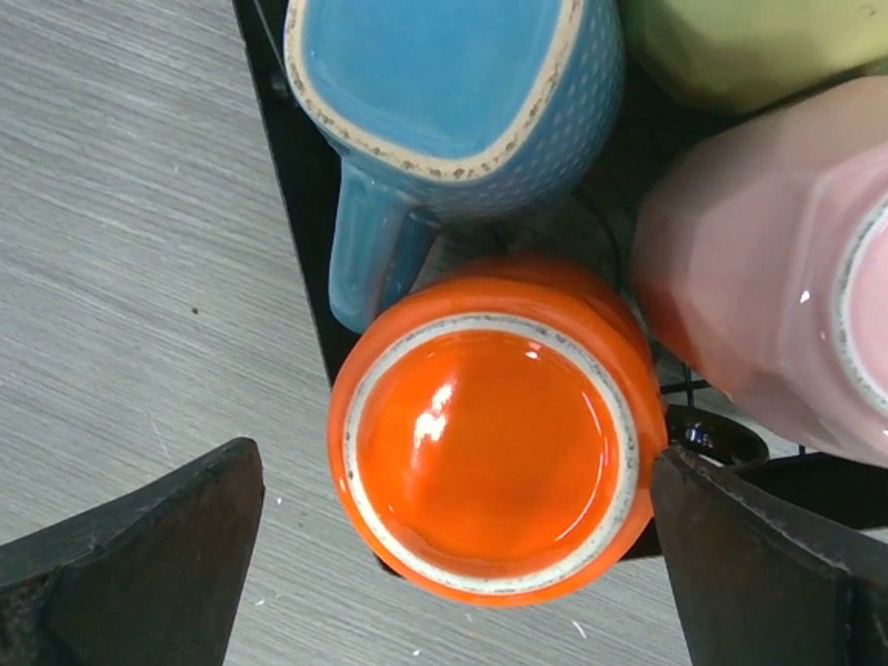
**How far away is the orange cup at pixel (496, 423) from the hand's fingertips? No need to be exact.**
Right now, the orange cup at pixel (496, 423) is 14 mm from the gripper tips.

**how far till the fingertips are even with the light blue cup at pixel (459, 91)
No need to be exact.**
Measured along the approach axis, the fingertips are short of the light blue cup at pixel (459, 91) by 32 mm.

**left or right to line up w/ the pink cup at pixel (881, 239)?**
Relative to the end effector, the pink cup at pixel (881, 239) falls on the right.

